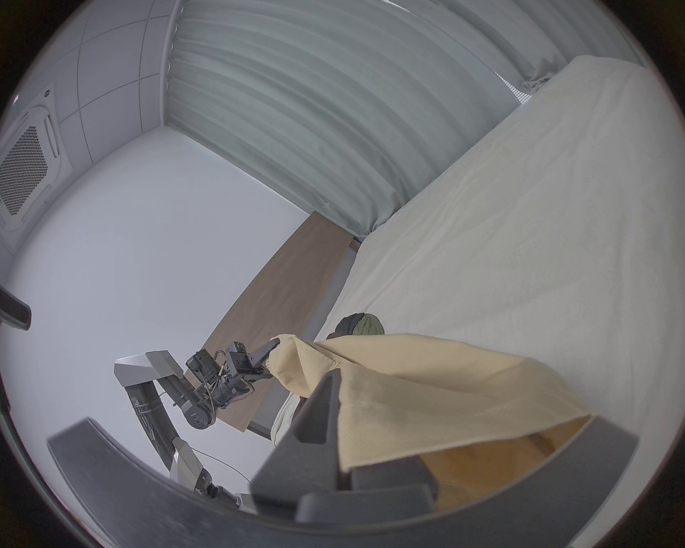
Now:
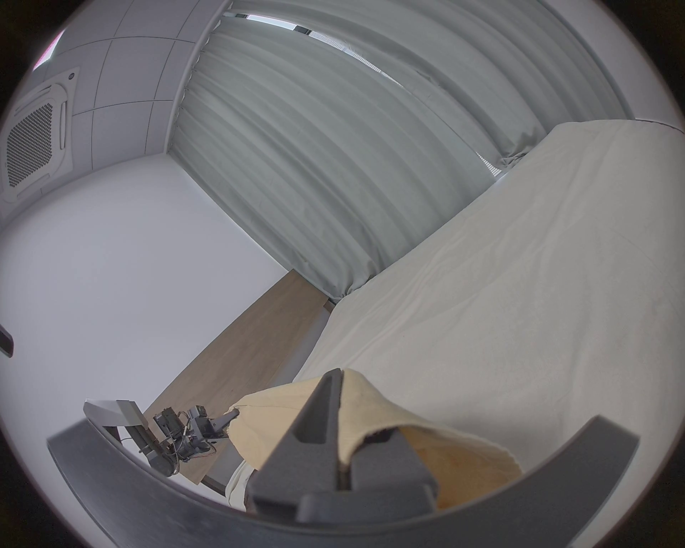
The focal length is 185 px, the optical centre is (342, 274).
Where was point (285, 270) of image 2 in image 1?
[306, 213]
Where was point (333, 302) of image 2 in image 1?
[358, 240]
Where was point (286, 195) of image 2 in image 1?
[297, 135]
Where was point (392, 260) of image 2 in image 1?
[417, 190]
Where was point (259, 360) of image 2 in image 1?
[293, 302]
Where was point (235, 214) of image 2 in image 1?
[247, 165]
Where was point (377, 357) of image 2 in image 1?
[414, 277]
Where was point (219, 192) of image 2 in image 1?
[227, 147]
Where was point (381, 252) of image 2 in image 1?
[405, 182]
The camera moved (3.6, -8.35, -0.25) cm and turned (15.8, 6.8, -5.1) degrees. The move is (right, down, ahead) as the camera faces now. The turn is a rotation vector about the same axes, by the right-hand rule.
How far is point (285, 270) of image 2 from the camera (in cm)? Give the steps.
Match in image 1: (306, 213)
Lens distortion: small
Corrected for the turn = (306, 213) rotated by (-15.8, -6.8, 5.1) degrees = (288, 261)
Shift in y = 261 - 270 = -9 px, too small to triangulate
Depth ≈ 154.5 cm
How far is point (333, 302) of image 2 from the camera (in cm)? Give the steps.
Match in image 1: (358, 240)
Lens distortion: small
Corrected for the turn = (358, 240) rotated by (-15.8, -6.8, 5.1) degrees = (336, 292)
Shift in y = 292 - 302 = -10 px
Pixels from centre = 292 - 274 = 18 px
Depth = (focal length · move down - pixels from centre · move ahead) / shift = (185 · (-8.35) - 18 · (-0.25)) / (-10) = (-1544.75 - (-4.5)) / (-10) = -1540.25 / (-10) = 154.0 cm
